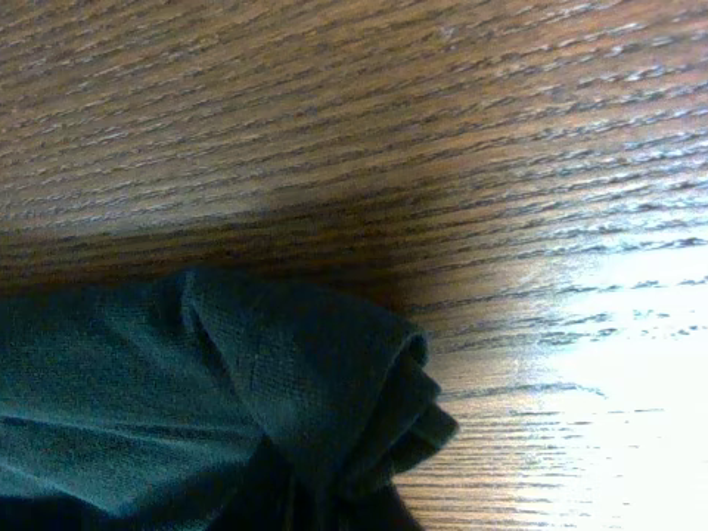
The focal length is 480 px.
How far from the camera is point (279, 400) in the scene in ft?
0.251

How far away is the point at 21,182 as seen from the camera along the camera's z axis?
3.54 inches

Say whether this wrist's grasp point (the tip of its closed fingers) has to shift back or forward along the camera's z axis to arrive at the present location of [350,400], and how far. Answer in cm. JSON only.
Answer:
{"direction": "back", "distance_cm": 2.0}

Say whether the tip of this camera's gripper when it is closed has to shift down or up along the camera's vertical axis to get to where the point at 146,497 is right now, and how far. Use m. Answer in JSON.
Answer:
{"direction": "down", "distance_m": 0.021}

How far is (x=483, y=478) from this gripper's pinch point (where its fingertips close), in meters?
0.034

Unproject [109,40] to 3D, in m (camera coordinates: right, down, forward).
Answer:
(-0.041, -0.038, 0.076)

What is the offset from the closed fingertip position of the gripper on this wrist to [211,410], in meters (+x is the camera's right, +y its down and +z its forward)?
(-0.020, -0.005, 0.001)

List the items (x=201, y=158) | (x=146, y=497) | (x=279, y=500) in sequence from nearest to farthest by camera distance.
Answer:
(x=279, y=500)
(x=201, y=158)
(x=146, y=497)

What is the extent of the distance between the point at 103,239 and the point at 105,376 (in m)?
0.029

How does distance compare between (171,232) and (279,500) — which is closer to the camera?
(279,500)

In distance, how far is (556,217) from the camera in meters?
0.074

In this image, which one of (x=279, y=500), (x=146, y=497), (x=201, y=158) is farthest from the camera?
(x=146, y=497)

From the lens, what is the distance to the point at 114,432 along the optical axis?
0.103 meters

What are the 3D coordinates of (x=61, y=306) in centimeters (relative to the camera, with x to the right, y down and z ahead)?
(-6.2, 0.9, 9.6)

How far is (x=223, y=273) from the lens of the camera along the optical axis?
0.086 m

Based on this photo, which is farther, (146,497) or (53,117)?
(146,497)

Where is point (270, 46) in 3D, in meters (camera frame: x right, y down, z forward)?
(-0.013, -0.034, 0.073)

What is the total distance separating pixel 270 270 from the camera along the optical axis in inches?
3.42

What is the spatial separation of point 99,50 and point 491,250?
73 millimetres

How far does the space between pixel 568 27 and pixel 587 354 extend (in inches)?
1.96

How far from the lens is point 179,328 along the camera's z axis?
0.090m

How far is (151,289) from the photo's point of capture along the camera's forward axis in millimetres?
90

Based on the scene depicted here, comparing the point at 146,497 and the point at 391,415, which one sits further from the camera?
the point at 146,497

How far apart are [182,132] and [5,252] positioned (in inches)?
2.11

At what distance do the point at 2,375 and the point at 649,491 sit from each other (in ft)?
0.429

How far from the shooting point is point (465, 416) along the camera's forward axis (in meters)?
0.090

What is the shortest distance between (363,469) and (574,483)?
4.6cm
